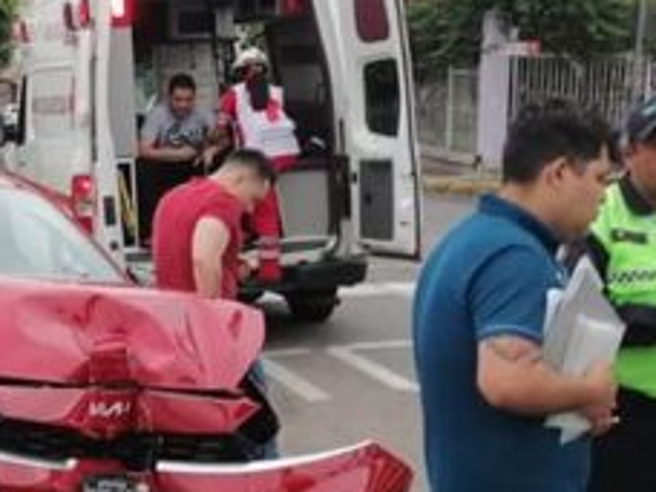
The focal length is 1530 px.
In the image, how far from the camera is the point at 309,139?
11.4 meters

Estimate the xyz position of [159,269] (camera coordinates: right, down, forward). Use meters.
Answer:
(-0.71, 0.10, 6.47)

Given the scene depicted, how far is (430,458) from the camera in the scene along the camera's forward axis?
10.8 feet

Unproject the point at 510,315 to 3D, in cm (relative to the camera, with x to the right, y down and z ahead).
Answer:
(35, 13, 301)

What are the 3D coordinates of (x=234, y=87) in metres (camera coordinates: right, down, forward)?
(-0.66, -1.11, 10.83)

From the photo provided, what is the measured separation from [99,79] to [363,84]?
6.59 ft

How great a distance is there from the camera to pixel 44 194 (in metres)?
6.24

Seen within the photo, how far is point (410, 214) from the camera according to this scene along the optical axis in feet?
35.0

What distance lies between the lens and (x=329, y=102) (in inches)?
420

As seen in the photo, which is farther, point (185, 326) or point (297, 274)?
point (297, 274)

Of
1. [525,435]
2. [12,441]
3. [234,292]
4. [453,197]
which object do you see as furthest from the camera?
[453,197]

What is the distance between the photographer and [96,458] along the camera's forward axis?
13.4ft

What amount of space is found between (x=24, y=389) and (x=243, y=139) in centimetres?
639

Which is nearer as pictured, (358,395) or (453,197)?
(358,395)

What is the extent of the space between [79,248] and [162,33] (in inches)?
263

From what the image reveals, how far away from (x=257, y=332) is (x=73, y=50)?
5829 mm

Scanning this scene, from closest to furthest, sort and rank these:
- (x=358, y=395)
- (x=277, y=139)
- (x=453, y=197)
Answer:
(x=358, y=395), (x=277, y=139), (x=453, y=197)

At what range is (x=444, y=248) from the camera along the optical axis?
3.20 m

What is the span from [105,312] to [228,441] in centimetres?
55

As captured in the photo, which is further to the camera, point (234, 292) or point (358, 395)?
point (358, 395)

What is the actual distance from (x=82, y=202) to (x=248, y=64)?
5.67 ft

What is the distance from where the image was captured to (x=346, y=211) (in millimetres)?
10547

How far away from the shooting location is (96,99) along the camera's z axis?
382 inches
